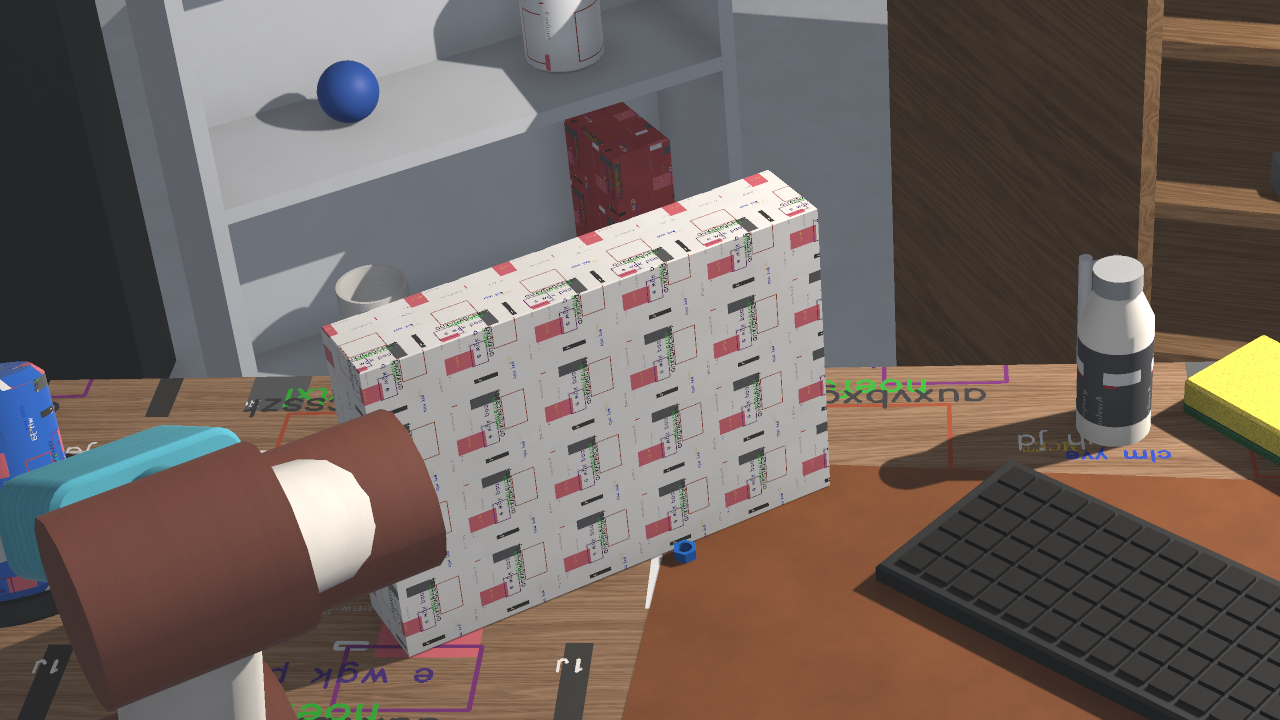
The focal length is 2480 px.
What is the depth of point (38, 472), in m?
1.267
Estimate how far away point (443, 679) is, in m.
1.404
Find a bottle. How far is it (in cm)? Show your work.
Position in the image: (1115, 356)
Edge pixels: (1112, 446), (1118, 256)
Apparent size = √((1118 − 1112)² + (446 − 256)²) = 190 px
Real size ≈ 12.2 cm
Depth = focal length × real size / apparent size = 2480 × 12.2 / 190 = 159.2 cm
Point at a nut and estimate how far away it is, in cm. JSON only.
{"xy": [682, 549], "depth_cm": 147.9}
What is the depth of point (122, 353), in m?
2.765
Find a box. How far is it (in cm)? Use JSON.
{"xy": [599, 399], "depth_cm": 139.7}
